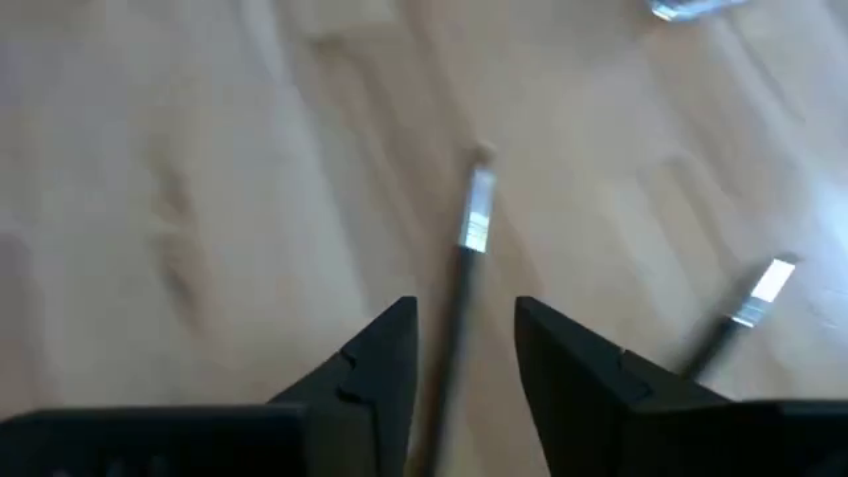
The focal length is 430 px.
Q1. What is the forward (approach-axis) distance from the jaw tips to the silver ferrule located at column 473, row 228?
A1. around 4.0 centimetres

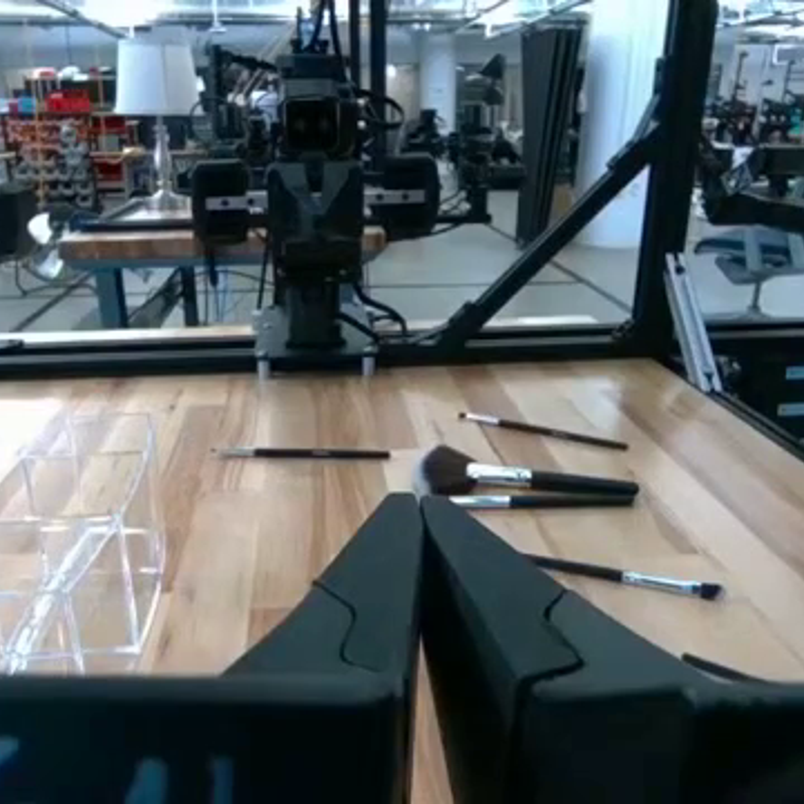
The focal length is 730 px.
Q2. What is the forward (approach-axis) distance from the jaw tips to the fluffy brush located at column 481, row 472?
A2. around 36.6 centimetres

